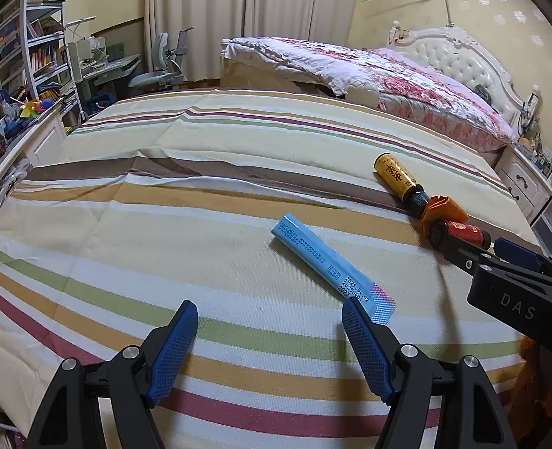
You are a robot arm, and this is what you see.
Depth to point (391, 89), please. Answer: 0.595 m
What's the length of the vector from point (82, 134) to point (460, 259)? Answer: 0.490 m
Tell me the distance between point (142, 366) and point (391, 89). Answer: 0.824 m
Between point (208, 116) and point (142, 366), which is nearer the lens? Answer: point (142, 366)
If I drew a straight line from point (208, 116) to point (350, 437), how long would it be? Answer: 0.340 m
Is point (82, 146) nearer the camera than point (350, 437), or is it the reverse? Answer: point (350, 437)
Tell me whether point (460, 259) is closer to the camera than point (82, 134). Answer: yes
